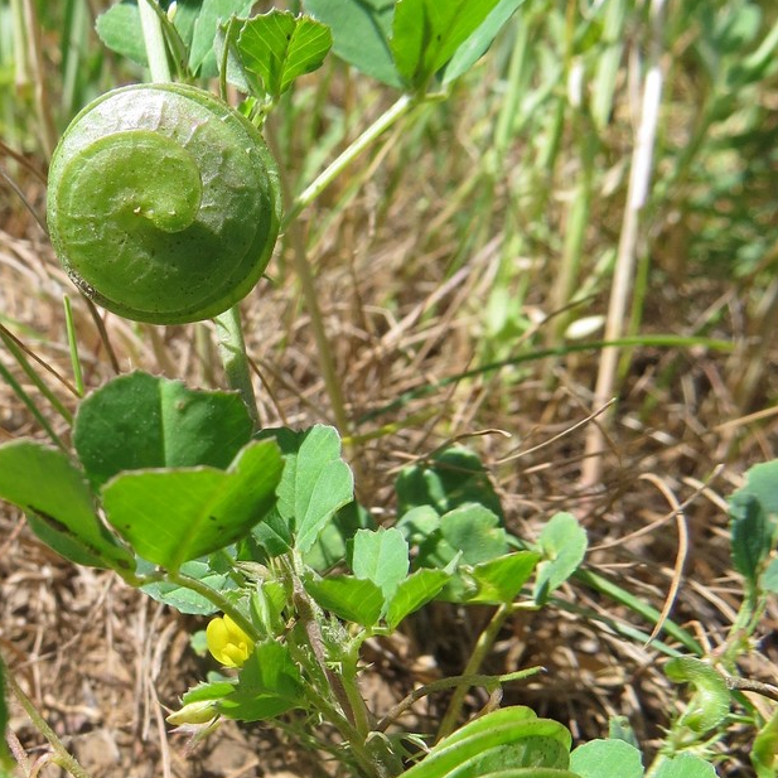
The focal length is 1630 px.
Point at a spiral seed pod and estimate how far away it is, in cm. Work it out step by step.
Location: (163, 204)
Edges: (97, 98), (227, 307)
Size in pixels = √((227 − 97)² + (307 − 98)²) = 246 px
Actual size ≈ 1.5 cm
Distance from the camera = focal length × actual size ÷ size in pixels = 1630 × 1.5 ÷ 246 = 9.9 cm
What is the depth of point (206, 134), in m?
0.099
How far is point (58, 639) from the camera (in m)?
0.150
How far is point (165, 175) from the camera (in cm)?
9.9
